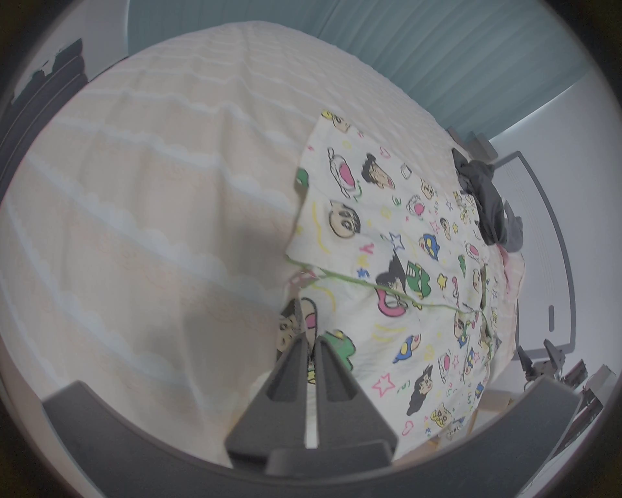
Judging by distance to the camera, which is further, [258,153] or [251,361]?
[258,153]

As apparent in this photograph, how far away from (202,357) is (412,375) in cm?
20.7

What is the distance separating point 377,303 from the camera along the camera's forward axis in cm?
13.8

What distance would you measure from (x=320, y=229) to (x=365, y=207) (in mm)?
77

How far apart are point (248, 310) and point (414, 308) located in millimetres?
160

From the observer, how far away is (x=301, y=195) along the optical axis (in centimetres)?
15.1

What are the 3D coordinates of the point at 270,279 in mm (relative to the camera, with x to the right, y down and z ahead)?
(-29, 22, 119)

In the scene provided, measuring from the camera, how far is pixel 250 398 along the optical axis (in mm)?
87

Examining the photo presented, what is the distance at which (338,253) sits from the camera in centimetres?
13.3

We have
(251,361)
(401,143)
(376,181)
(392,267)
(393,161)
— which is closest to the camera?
(251,361)

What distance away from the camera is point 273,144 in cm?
15.5

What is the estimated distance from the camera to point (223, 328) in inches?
3.75

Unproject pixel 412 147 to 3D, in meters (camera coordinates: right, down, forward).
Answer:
(0.243, -0.244, 0.325)

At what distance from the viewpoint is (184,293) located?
91 mm

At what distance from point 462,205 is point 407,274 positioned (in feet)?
1.10

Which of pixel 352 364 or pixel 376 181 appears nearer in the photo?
pixel 352 364

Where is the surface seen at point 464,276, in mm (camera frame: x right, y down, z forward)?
(289, 52, 245)

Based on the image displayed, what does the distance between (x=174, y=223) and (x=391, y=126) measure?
0.45m

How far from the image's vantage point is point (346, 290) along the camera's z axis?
0.13m

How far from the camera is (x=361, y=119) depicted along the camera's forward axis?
0.26 meters

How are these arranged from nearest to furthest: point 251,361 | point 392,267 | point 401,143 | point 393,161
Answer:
point 251,361, point 392,267, point 393,161, point 401,143

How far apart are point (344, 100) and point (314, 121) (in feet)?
0.51
